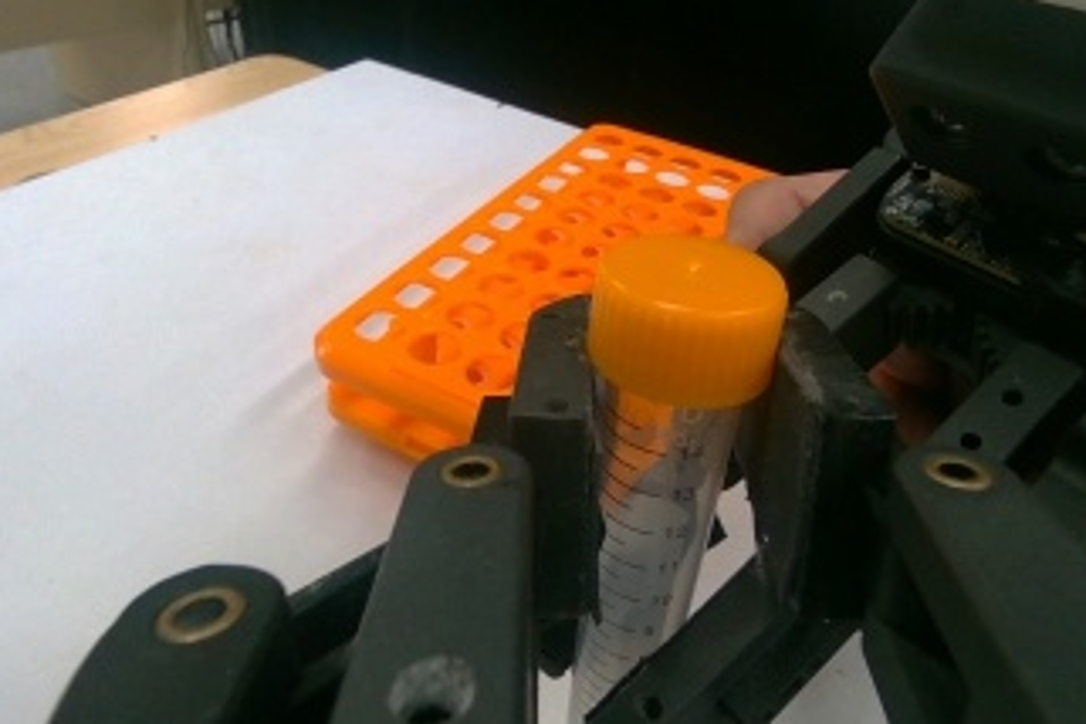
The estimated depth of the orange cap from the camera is 3.3in.
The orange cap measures 0.9in across.
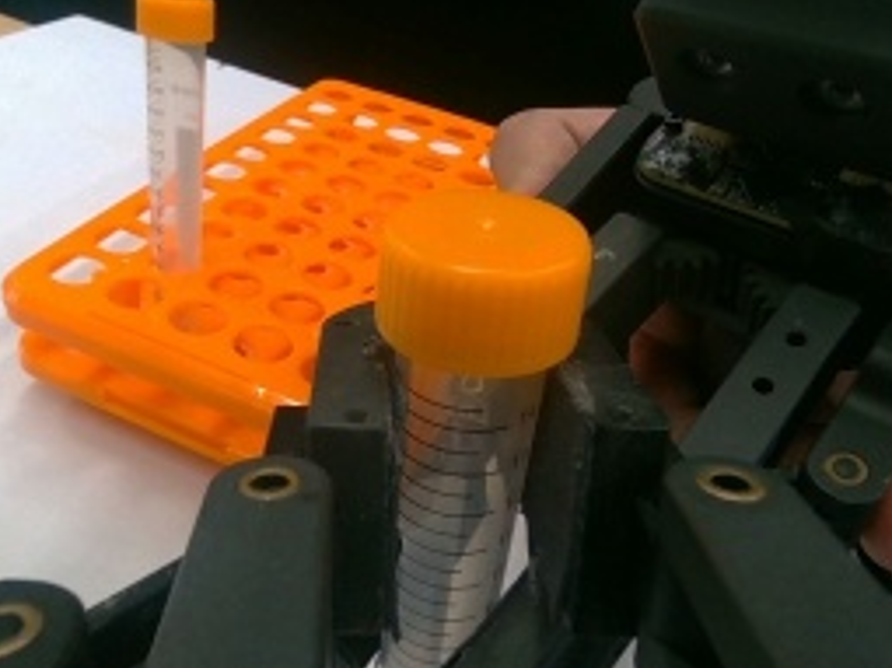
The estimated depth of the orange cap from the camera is 3.0in.
